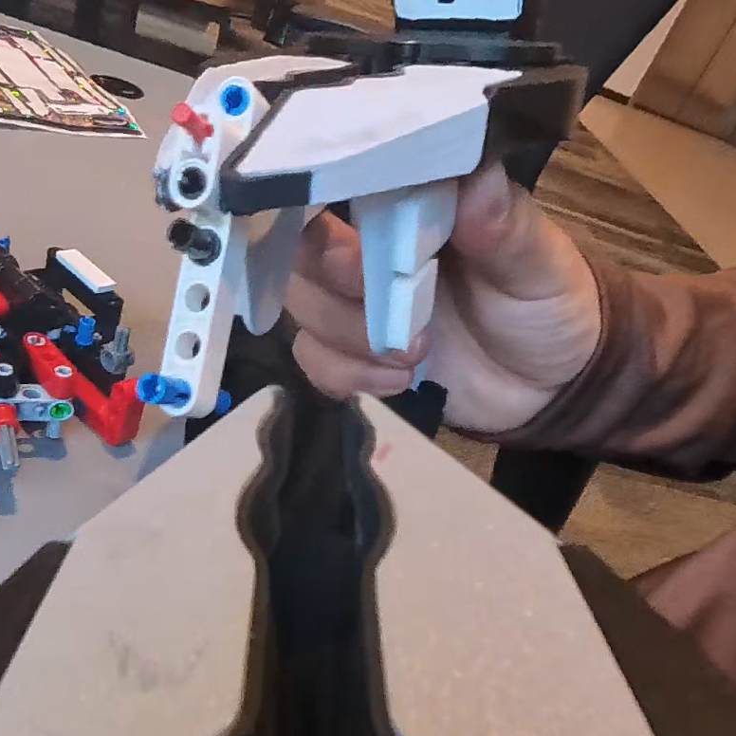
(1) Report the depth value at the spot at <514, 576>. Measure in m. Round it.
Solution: It's roughly 0.09m from the lens.
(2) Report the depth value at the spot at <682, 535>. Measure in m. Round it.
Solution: It's roughly 1.64m from the lens.
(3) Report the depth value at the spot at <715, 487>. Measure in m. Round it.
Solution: It's roughly 1.85m from the lens.
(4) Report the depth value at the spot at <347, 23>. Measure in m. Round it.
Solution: It's roughly 0.88m from the lens.
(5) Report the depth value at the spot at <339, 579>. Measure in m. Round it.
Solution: It's roughly 0.22m from the lens.
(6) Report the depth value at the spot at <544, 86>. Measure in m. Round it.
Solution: It's roughly 0.18m from the lens.
